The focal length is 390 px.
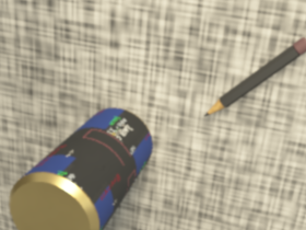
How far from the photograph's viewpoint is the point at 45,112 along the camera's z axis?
38.7 centimetres

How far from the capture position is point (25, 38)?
36.3 cm

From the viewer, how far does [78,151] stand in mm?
282

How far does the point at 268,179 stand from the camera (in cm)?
34.2

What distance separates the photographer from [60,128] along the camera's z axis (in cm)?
38.9

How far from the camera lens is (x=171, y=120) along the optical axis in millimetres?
349

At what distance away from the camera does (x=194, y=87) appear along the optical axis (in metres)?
0.330

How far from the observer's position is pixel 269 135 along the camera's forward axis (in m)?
0.325
